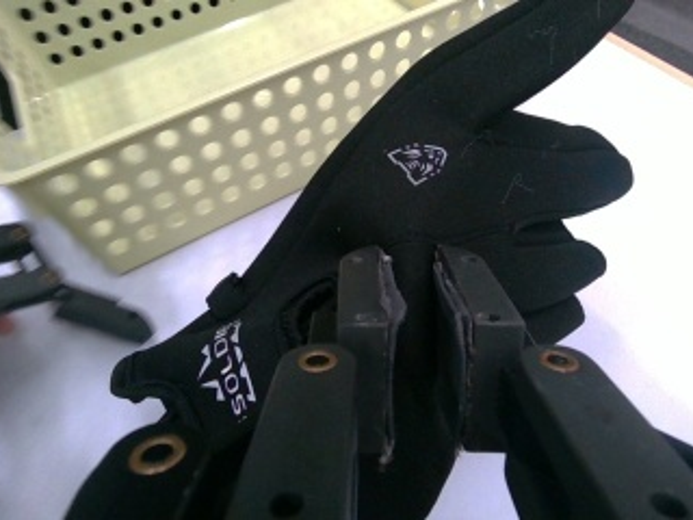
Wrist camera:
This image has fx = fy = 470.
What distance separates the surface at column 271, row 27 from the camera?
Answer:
361 millimeters or so.
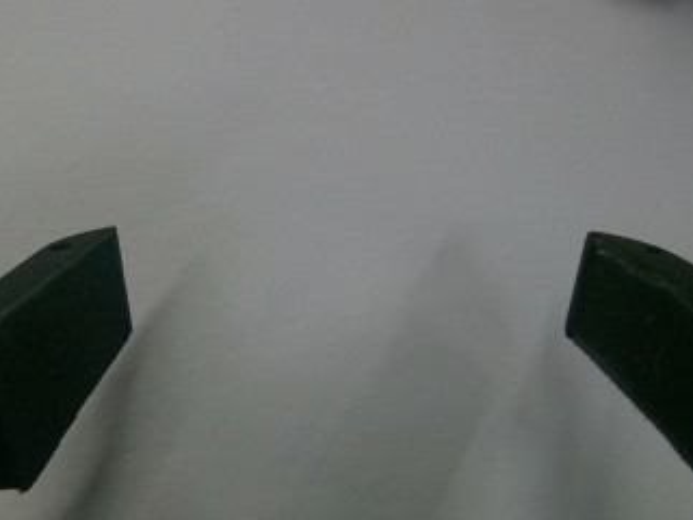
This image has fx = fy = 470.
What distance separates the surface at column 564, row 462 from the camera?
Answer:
110 millimeters or so.
